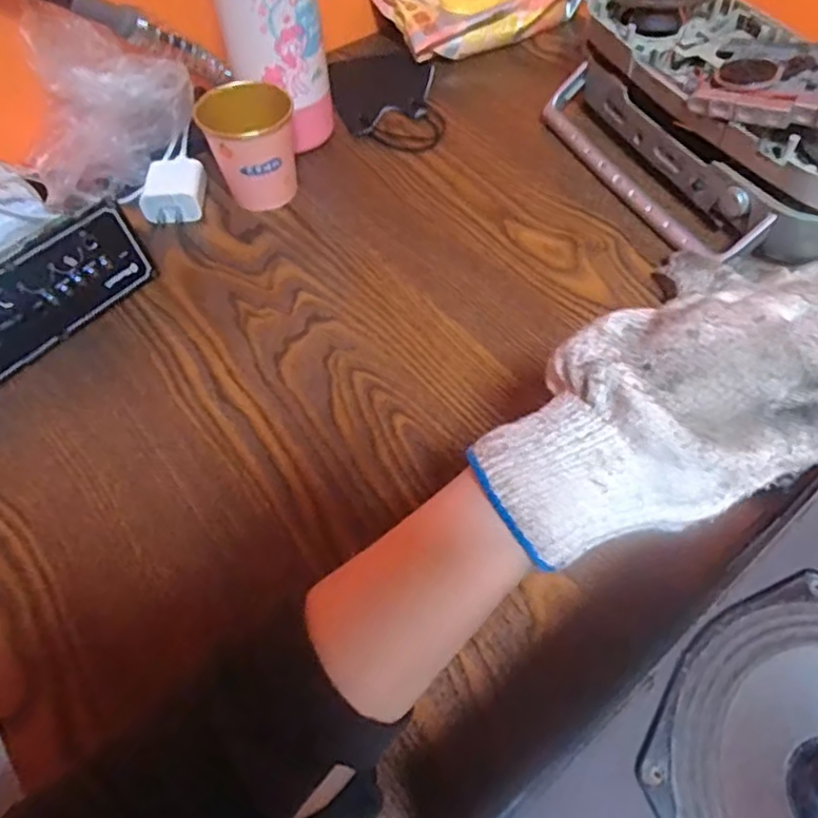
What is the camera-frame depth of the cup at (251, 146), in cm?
50.5
